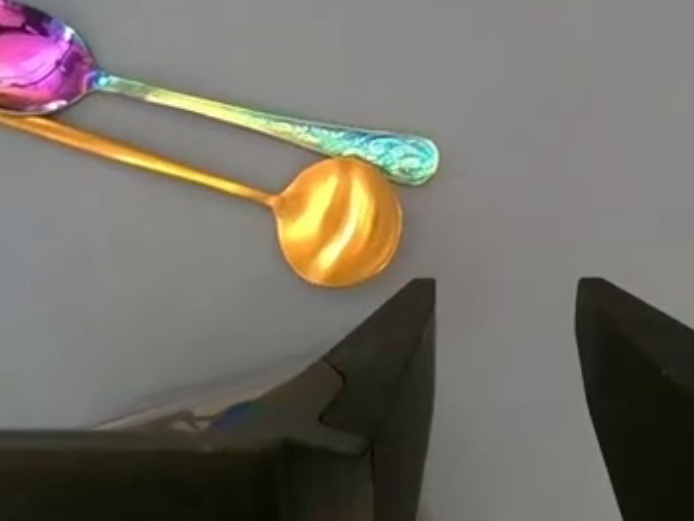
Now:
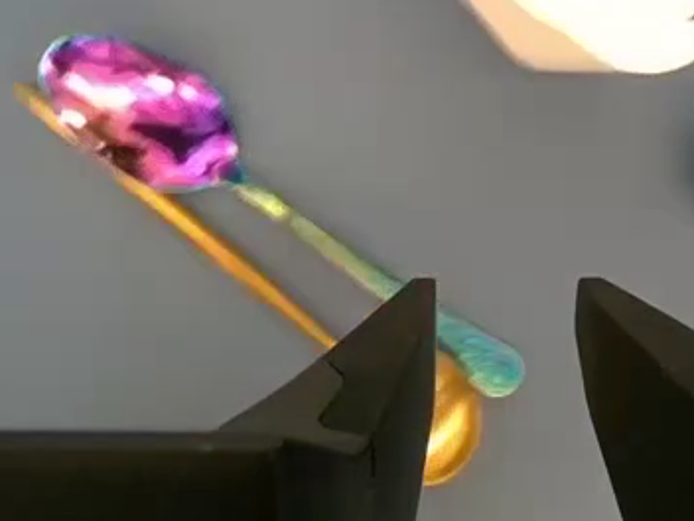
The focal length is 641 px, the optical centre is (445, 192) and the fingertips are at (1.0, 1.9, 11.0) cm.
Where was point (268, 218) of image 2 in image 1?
[145, 104]
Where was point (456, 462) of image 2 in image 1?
[379, 247]
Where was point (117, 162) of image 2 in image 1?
out of view
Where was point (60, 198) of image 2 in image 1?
out of view
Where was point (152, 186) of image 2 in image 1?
[26, 113]
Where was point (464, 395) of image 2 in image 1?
[379, 187]
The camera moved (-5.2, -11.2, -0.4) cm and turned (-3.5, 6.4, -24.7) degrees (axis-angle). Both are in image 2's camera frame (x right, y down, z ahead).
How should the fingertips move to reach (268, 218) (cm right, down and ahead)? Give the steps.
Match in image 1: (145, 104)
Lens distortion: small
Without the rotation = (145, 104) rotated by (3.5, -6.4, 24.7) degrees = (128, -84)
Parallax in y = -84 - 218 = -302 px
Pixels from centre = -84 - 192 = -276 px
Depth = (focal length * move down - pixels from centre * move ahead) / parallax = (641 * (-11.2) - (-276) * (-0.4)) / (-302) = (-7179.2 - 110.4) / (-302) = -7289.6 / (-302) = 24.1 cm
Right of the camera = (x - centre x) * depth / focal length = (268 - 445) * 24.1 / 641 = -6.7 cm
Down from the camera = (y - centre y) * depth / focal length = (218 - 192) * 24.1 / 641 = 1.0 cm
Offset = (right, down, depth) - fingertips = (-6.7, 1.0, 24.1) - (1.0, 1.9, 11.0) = (-7.7, -0.9, 13.1) cm
Between the fingers? no
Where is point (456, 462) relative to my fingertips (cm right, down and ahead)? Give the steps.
Match in image 1: (379, 247)
Lens distortion: small
Without the rotation = (379, 247) rotated by (3.5, -6.4, 24.7) degrees = (299, 161)
Parallax in y = 161 - 462 = -301 px
Pixels from centre = 161 - 192 = -31 px
Depth = (focal length * move down - pixels from centre * move ahead) / parallax = (641 * (-11.2) - (-31) * (-0.4)) / (-301) = (-7179.2 - 12.4) / (-301) = -7191.6 / (-301) = 23.9 cm
Right of the camera = (x - centre x) * depth / focal length = (456 - 445) * 23.9 / 641 = 0.4 cm
Down from the camera = (y - centre y) * depth / focal length = (462 - 192) * 23.9 / 641 = 10.1 cm
Offset = (right, down, depth) - fingertips = (0.4, 10.1, 23.9) - (1.0, 1.9, 11.0) = (-0.6, 8.2, 12.9) cm
Between the fingers? no
